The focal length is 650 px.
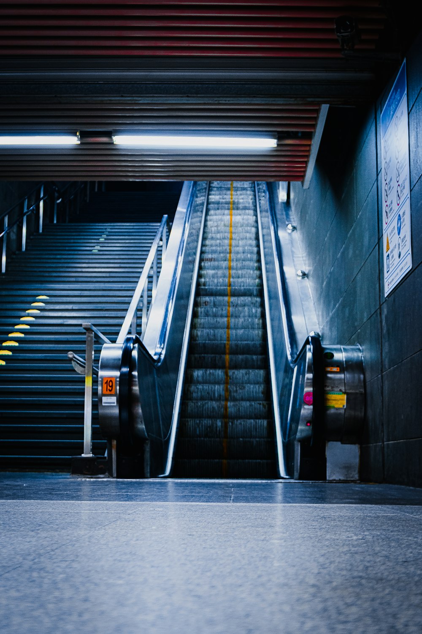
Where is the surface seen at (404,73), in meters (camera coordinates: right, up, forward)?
(1.34, 1.69, 4.55)

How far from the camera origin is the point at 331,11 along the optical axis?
15.8ft

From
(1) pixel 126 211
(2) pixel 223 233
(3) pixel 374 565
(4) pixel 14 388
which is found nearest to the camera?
(3) pixel 374 565

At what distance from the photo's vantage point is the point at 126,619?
1006mm

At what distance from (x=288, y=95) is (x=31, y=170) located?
3389 mm

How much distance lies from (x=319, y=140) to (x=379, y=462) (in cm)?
342

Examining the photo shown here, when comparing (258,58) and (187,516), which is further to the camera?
(258,58)

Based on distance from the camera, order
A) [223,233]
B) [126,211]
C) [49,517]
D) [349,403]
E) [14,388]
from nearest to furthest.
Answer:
[49,517], [349,403], [14,388], [223,233], [126,211]

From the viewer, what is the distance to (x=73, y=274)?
10945 millimetres

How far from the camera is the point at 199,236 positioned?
40.8ft

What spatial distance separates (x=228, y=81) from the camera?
559cm

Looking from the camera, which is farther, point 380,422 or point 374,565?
point 380,422

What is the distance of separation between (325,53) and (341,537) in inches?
172

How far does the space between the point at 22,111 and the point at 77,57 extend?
119cm

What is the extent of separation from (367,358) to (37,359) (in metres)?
4.59

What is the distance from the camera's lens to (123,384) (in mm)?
5844

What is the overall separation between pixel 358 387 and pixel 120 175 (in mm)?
4080

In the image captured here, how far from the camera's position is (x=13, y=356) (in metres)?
8.40

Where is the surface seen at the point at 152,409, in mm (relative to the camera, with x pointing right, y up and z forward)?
(-579, -906, 6426)

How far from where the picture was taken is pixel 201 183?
1501cm

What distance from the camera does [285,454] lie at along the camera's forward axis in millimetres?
6844

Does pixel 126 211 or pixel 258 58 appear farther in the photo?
pixel 126 211

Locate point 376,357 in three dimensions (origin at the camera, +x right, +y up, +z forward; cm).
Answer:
(132, -33, 522)
